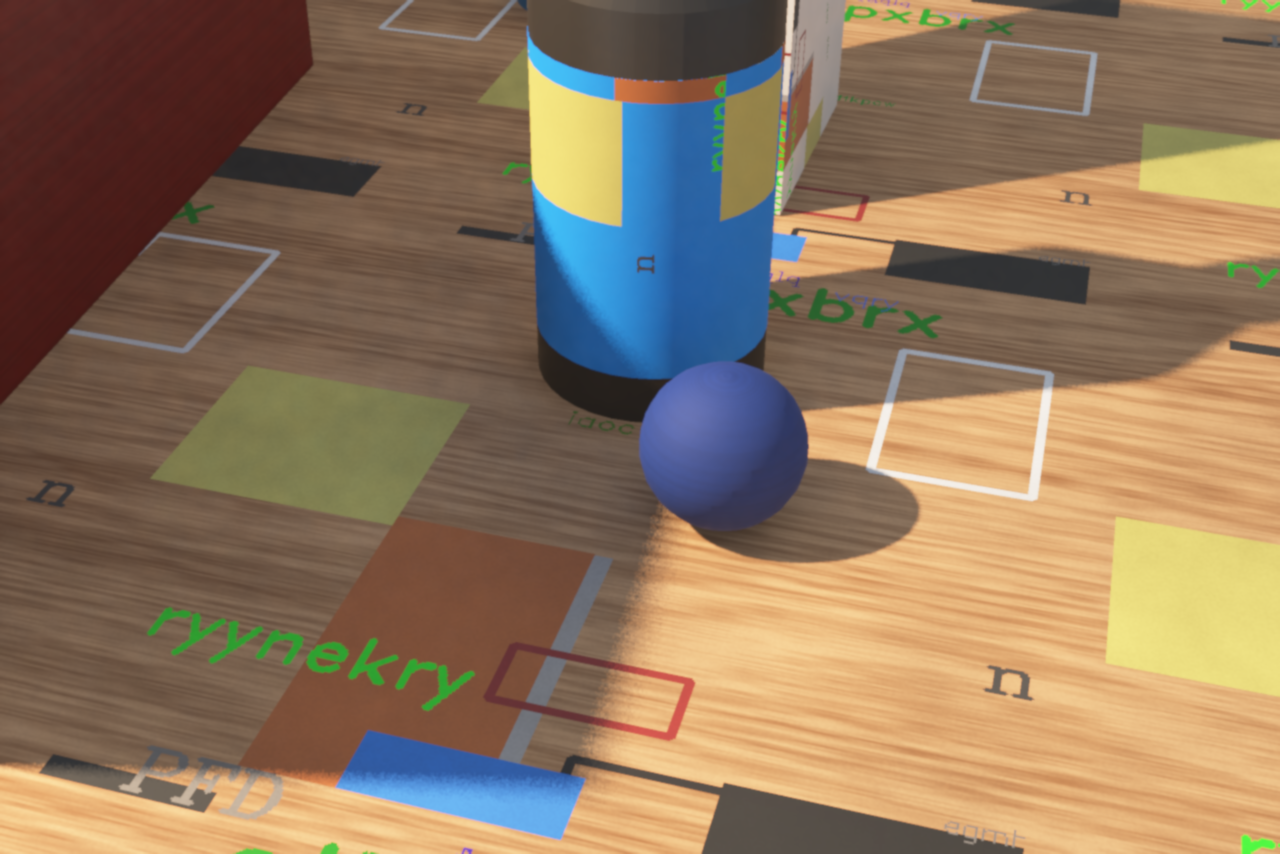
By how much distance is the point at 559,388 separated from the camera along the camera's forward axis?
0.465 meters

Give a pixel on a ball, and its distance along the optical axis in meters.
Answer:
[724, 446], 0.390 meters

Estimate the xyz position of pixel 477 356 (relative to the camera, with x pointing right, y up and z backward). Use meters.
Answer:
(-0.048, 0.021, -0.483)

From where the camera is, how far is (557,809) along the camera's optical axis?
342 millimetres

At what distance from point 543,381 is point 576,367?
0.021 metres

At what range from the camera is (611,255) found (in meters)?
0.427

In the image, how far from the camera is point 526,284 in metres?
0.517

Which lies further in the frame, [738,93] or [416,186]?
[416,186]

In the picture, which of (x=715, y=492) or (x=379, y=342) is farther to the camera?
(x=379, y=342)

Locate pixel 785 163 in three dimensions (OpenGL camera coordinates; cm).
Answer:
(4.9, 8.9, -54.7)

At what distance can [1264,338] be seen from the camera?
496 mm

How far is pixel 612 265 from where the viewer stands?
1.406 feet

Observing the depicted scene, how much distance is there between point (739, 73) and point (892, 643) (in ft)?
0.473

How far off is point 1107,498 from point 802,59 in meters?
0.193

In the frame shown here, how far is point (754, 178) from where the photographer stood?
42.5 cm

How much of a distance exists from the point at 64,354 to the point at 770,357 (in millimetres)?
209

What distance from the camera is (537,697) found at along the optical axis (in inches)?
14.52

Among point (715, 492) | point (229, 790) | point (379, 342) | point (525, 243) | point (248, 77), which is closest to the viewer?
point (229, 790)
